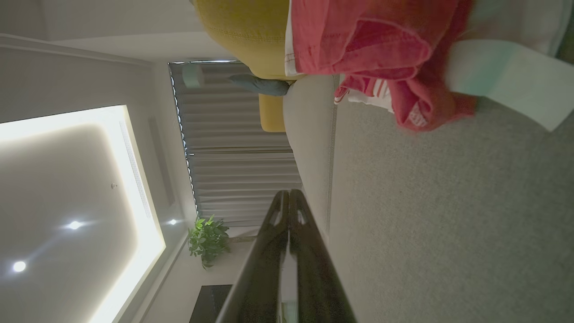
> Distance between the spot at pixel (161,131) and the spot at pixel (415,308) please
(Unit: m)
4.189
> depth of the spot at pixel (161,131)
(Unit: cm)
363.1
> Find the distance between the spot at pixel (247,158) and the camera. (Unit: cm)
398.9
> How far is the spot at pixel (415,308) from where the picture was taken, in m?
0.182
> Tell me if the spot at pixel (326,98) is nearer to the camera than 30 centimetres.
Nope
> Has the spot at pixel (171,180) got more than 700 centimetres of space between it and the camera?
Nope
